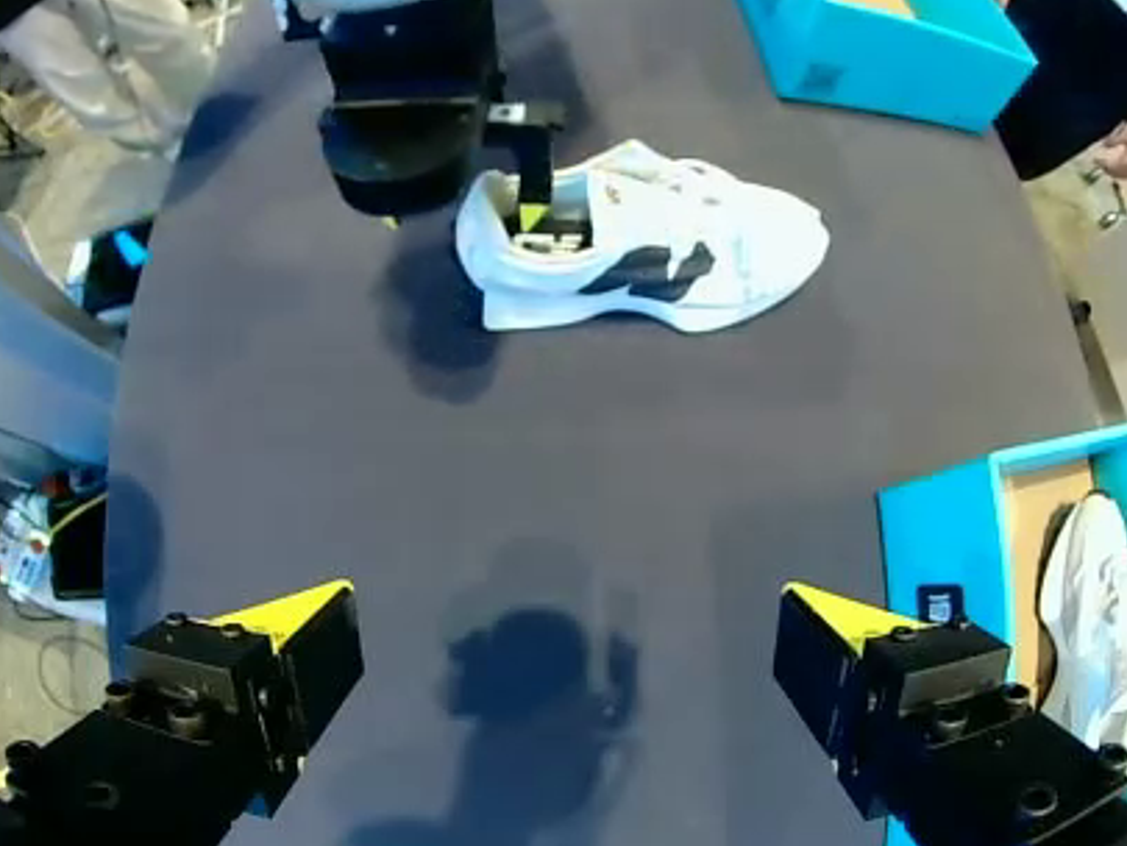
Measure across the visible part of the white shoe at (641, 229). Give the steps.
Real size: about 12.8 cm
Edge pixels: (641, 143), (641, 315)
Size in the image = 315 - 143 = 172 px
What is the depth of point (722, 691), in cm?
36.9
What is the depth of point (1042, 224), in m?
1.52
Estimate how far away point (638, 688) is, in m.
0.37
